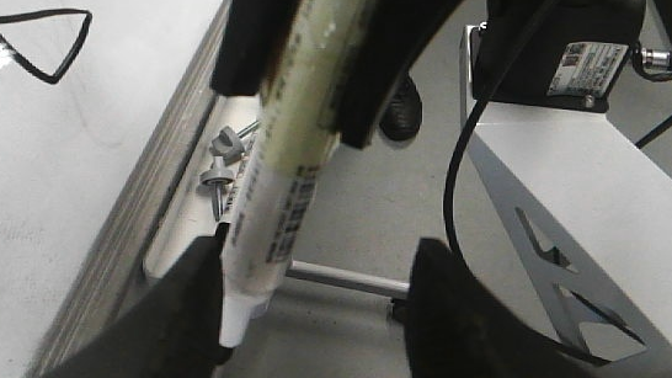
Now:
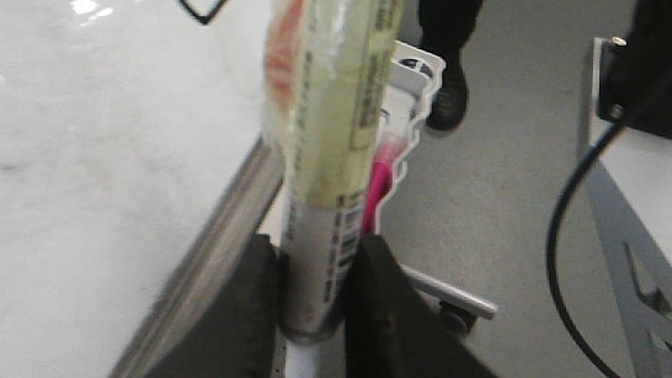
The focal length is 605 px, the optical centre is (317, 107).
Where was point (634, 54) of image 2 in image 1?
[494, 35]
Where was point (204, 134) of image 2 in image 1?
[64, 192]
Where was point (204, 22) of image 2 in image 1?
[53, 82]
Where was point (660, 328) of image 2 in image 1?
[563, 279]
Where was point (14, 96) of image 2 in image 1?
out of view
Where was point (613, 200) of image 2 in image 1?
[499, 171]
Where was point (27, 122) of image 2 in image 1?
out of view
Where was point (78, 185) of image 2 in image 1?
out of view
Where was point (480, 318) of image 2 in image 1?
hidden
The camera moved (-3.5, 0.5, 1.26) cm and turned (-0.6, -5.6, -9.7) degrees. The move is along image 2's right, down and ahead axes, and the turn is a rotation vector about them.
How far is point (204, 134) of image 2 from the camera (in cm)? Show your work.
In image 1: (64, 192)
Lens distortion: small
Corrected for the turn = (64, 192) rotated by (0.6, 5.6, 9.7) degrees = (121, 145)
Parallax in x = 121 - 204 = -83 px
Pixels from centre = 121 - 317 = -196 px
Depth = (focal length · move right - pixels from centre · move ahead) / parallax = (605 · (-3.5) - (-196) · 1.26) / (-83) = (-2117.5 - (-246.96)) / (-83) = -1870.54 / (-83) = 22.5 cm
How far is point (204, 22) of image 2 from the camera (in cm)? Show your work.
In image 1: (53, 82)
Lens distortion: small
Corrected for the turn = (53, 82) rotated by (0.6, 5.6, 9.7) degrees = (128, 39)
Parallax in x = 128 - 204 = -76 px
Pixels from centre = 128 - 317 = -189 px
Depth = (focal length · move right - pixels from centre · move ahead) / parallax = (605 · (-3.5) - (-189) · 1.26) / (-76) = (-2117.5 - (-238.14)) / (-76) = -1879.36 / (-76) = 24.7 cm
